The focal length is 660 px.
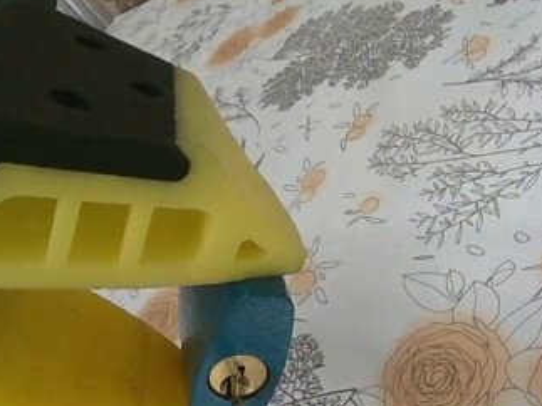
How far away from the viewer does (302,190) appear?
0.31 metres

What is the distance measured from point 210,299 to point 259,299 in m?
0.01

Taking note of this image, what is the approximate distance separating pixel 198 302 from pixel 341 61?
0.891 feet

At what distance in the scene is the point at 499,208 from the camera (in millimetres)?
234

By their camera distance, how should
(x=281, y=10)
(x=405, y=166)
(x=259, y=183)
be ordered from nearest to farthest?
1. (x=259, y=183)
2. (x=405, y=166)
3. (x=281, y=10)

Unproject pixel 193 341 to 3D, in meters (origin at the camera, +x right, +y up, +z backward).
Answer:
(-0.014, -0.025, -0.120)

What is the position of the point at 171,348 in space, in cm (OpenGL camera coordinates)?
(-2.1, -3.0, -13.5)

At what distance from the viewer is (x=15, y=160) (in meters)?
0.08

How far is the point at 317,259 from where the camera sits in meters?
0.27

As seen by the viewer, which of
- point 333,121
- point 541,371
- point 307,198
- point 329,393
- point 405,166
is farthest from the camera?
point 333,121

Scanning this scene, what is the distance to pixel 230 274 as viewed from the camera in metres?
0.11

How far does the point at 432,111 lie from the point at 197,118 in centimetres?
20.6

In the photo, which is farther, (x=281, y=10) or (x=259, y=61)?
(x=281, y=10)

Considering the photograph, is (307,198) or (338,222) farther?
(307,198)

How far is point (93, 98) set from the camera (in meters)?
0.09

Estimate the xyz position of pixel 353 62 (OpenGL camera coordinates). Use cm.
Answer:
(4.4, 7.6, -35.9)

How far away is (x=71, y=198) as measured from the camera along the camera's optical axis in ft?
0.28

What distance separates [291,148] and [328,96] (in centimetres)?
3.7

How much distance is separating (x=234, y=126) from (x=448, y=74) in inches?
5.42

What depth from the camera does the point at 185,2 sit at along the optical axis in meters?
0.62

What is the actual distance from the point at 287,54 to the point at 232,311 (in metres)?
0.33

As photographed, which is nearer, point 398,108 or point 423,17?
point 398,108

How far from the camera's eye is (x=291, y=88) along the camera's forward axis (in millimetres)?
383
